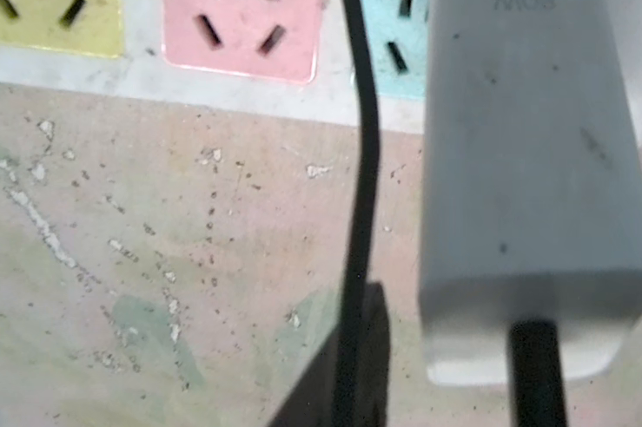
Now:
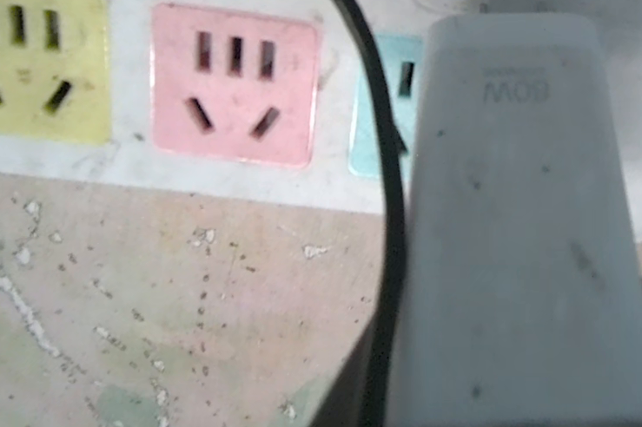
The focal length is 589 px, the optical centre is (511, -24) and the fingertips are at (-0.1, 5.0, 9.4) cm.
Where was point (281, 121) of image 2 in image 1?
[287, 38]
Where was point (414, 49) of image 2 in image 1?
out of view
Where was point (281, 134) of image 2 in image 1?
[286, 51]
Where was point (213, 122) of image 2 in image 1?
[221, 39]
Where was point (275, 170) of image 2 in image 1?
[282, 85]
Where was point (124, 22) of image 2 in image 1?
out of view
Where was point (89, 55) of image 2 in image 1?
out of view
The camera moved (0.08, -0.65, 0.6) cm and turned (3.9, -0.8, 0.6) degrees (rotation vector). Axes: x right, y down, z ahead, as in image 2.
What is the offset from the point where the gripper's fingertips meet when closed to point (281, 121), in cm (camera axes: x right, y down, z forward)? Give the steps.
Match in image 1: (287, 38)
Lens distortion: small, but non-square pixels can throw off triangulation
Depth by eye ≈ 12.8 cm
Right of the camera ≈ -5.0 cm
Down from the camera ≈ 3.0 cm
From the fingertips = (right, down, depth) − fingertips = (-5.0, 3.0, 12.8) − (-0.1, 5.0, 9.4) = (-4.9, -2.0, 3.4) cm
Between the fingers? no
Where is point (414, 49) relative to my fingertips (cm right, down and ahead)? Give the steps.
Match in image 1: out of view, so can't triangulate
Depth by eye ≈ 12.5 cm
Right of the camera ≈ -2.1 cm
Down from the camera ≈ 1.4 cm
From the fingertips = (right, down, depth) − fingertips = (-2.1, 1.4, 12.5) − (-0.1, 5.0, 9.4) = (-2.0, -3.6, 3.1) cm
Between the fingers? no
